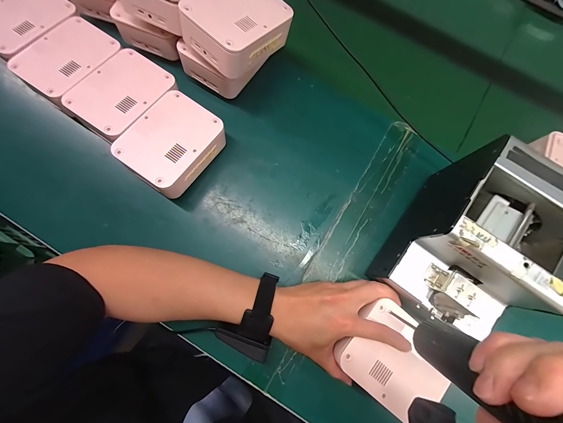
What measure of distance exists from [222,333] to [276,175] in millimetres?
232

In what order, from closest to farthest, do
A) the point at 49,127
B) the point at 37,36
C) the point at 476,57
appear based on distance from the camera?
the point at 37,36 → the point at 49,127 → the point at 476,57

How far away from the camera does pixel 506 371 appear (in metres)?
0.135

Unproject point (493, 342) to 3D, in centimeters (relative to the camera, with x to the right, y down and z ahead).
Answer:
(12.4, 7.7, 15.2)

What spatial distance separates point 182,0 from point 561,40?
2.415 ft

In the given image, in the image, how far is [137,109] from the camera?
35.3cm

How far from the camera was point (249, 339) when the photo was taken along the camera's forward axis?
12.65 inches

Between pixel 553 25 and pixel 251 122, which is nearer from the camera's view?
pixel 251 122

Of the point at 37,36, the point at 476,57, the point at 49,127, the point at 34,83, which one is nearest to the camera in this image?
the point at 34,83

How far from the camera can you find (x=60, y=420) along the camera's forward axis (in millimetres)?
206

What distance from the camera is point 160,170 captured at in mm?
336

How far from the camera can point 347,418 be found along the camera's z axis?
1.101ft

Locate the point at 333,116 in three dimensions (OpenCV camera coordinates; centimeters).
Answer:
(8.7, -15.7, 43.0)

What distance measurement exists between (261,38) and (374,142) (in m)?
0.222

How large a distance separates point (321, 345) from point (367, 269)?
0.130 meters

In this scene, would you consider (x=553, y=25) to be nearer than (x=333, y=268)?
No

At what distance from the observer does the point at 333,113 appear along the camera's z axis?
43.2cm

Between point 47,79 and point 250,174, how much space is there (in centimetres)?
29.2

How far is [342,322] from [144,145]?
33.0 cm

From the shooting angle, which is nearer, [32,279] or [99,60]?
[32,279]

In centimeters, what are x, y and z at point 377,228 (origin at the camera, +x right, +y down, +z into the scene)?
(14.3, 2.5, 38.5)

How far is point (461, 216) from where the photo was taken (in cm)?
24.0

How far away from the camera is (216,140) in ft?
1.194
